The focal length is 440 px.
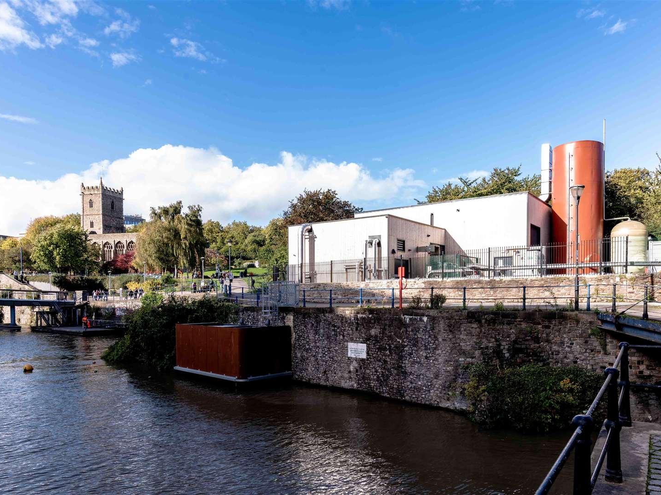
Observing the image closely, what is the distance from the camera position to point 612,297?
1193 centimetres

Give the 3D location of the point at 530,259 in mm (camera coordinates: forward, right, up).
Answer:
(23664, 10927, -646)

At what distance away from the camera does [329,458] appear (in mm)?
11656

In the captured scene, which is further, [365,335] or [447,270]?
[447,270]

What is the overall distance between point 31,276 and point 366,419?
5986cm

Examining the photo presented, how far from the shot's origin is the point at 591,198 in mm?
27636

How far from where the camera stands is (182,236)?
168 feet

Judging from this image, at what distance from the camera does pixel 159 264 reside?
51.1 metres

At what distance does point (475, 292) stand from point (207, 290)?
22.4m

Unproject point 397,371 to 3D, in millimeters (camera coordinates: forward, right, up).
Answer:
(16197, 2472, -4567)

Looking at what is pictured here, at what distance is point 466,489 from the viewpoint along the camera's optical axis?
9.65 metres

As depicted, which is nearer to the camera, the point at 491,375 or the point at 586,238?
the point at 491,375

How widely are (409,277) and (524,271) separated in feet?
21.3

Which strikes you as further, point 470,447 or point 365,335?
point 365,335

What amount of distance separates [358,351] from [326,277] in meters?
10.2

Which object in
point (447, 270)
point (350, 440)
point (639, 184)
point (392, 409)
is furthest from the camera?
point (639, 184)

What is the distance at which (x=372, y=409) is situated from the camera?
15.3 meters

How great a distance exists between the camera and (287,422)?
1444cm

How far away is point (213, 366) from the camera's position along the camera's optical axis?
20.1 meters

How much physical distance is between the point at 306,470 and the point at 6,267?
7579 cm

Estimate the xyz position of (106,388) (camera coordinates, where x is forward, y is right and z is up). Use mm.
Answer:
(19681, -9780, -6175)

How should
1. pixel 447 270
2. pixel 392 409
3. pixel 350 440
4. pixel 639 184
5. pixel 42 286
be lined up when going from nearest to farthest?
pixel 350 440 → pixel 392 409 → pixel 447 270 → pixel 639 184 → pixel 42 286

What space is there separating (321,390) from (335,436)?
16.6ft
